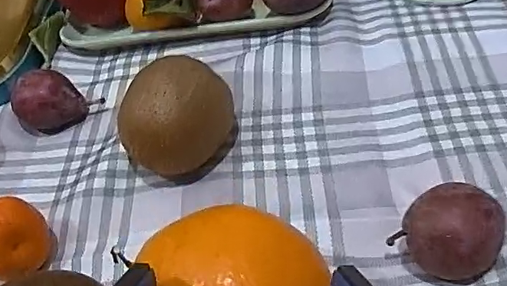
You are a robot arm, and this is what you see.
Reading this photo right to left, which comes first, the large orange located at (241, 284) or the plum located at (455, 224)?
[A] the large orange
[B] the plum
[B]

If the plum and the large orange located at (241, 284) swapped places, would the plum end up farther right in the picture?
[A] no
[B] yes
[A]

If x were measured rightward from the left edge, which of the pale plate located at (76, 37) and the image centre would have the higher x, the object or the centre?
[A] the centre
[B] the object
[A]

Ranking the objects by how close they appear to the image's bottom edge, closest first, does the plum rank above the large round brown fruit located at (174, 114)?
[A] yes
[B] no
[A]

